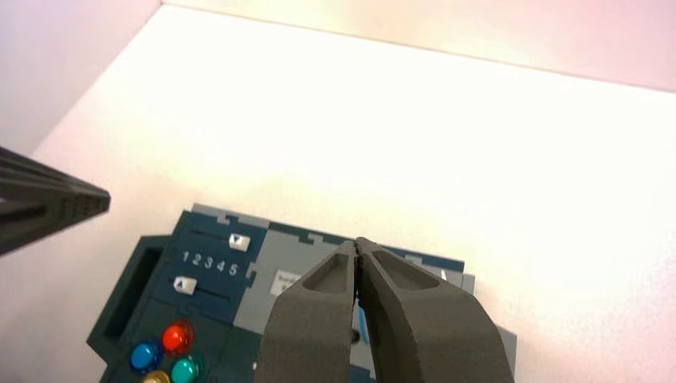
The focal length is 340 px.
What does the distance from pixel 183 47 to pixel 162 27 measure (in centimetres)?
9.9

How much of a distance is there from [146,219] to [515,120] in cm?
53.8

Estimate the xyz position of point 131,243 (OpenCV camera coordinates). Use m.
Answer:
(-0.290, 0.072, 0.484)

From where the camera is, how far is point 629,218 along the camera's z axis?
0.372 metres

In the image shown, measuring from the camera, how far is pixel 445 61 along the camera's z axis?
51.5cm

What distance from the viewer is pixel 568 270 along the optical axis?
362mm

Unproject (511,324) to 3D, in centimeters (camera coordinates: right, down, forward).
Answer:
(18.6, 13.7, 35.1)

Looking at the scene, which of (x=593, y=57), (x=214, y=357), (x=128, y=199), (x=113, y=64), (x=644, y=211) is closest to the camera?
(x=214, y=357)

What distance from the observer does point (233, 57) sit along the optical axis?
61.5 centimetres

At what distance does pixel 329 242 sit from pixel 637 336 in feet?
1.023

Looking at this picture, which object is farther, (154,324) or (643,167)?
(643,167)

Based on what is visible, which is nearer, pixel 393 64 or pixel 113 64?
pixel 393 64

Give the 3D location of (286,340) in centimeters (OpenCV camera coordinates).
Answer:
(-1.0, 3.0, 7.0)

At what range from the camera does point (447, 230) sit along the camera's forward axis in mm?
406

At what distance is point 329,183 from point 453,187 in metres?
0.161

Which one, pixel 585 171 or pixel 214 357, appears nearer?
pixel 214 357

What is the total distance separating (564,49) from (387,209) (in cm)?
31.1

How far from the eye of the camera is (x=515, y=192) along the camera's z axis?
40.9cm

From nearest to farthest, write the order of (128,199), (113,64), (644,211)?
(644,211)
(128,199)
(113,64)

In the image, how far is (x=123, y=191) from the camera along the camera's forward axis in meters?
0.529

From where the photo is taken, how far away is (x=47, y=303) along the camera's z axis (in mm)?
468

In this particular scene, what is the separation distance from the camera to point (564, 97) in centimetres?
45.0

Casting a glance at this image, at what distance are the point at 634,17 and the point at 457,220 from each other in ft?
0.963
